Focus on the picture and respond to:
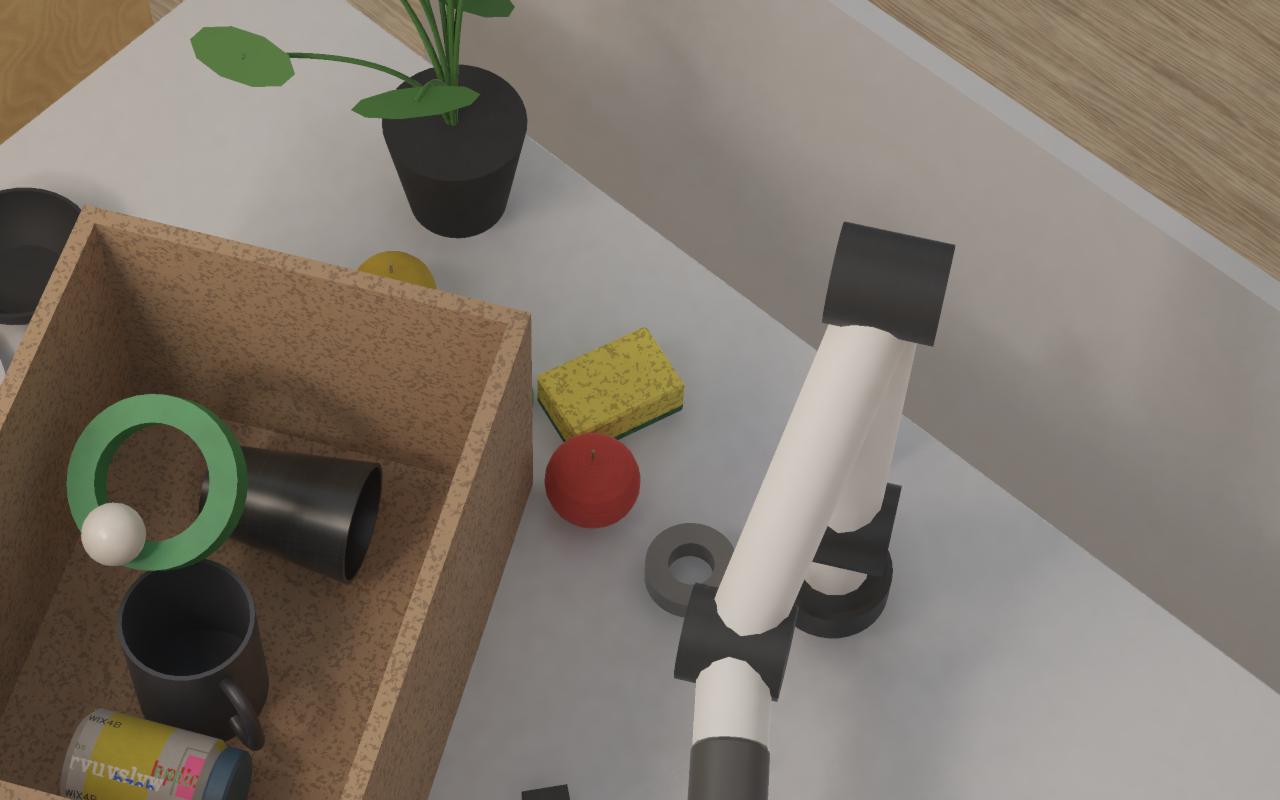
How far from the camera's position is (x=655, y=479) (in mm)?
1921

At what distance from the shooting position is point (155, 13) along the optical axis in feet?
9.665

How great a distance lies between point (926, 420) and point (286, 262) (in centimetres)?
74.8

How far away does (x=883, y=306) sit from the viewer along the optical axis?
157.7 cm

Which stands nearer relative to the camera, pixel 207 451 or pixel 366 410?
pixel 207 451

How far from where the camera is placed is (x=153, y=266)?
5.844 feet

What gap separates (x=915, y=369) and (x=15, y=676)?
816 mm

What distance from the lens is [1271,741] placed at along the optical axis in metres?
1.830

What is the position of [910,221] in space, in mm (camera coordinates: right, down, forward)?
(210, -139, 2125)

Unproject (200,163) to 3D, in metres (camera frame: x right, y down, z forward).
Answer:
(-0.330, -0.178, 2.051)

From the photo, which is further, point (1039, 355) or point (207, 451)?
point (1039, 355)

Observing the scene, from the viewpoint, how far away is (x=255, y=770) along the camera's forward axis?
5.892ft

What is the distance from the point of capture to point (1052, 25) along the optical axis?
116.99 inches

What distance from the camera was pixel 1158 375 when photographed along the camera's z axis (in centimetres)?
202.8

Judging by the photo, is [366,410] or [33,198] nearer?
[366,410]

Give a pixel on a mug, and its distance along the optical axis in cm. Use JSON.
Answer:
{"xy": [193, 641], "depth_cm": 183.9}

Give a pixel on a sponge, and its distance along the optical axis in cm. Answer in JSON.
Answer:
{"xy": [612, 389], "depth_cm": 191.9}

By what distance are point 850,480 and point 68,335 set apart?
51.0cm

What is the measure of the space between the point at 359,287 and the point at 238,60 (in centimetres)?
23.4
